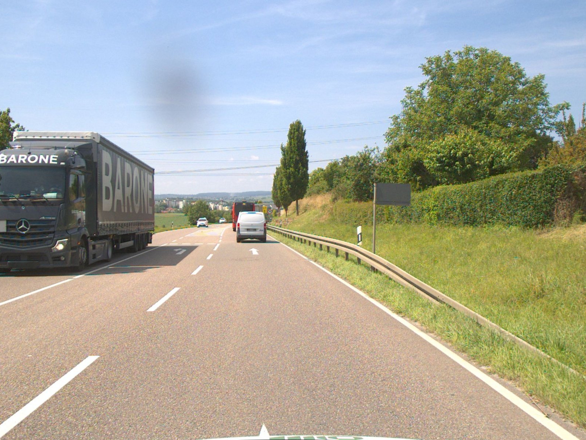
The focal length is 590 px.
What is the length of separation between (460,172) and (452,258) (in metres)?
10.3

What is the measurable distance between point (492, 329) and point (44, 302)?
7.86 metres

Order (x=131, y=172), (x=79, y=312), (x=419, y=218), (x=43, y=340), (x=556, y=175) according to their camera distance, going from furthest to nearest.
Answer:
(x=419, y=218) > (x=131, y=172) > (x=556, y=175) > (x=79, y=312) > (x=43, y=340)

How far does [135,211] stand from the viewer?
25.6m

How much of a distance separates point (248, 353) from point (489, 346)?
2.72m

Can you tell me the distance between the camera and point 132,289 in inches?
495

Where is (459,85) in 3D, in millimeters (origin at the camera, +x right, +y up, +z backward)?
(12090, 9270, -43101)

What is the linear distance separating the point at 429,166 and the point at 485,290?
48.9ft

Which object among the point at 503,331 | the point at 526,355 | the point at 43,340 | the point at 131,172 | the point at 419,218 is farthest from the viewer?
the point at 419,218

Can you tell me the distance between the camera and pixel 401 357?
21.4 ft

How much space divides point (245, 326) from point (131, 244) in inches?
695

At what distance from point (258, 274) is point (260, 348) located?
9.18 m

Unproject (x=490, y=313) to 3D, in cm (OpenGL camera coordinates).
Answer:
(281, -127, -848)

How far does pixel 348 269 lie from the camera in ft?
51.8

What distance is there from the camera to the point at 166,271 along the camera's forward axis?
56.3ft

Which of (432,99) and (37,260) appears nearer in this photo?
(37,260)

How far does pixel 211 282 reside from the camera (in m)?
14.0

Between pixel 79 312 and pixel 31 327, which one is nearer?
pixel 31 327

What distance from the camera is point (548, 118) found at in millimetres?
42668

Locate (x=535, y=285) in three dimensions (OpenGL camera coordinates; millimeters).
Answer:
(3964, -1016, -9720)

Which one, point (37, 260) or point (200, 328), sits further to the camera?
point (37, 260)

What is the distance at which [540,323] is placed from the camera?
25.2 feet

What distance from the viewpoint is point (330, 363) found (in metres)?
6.29
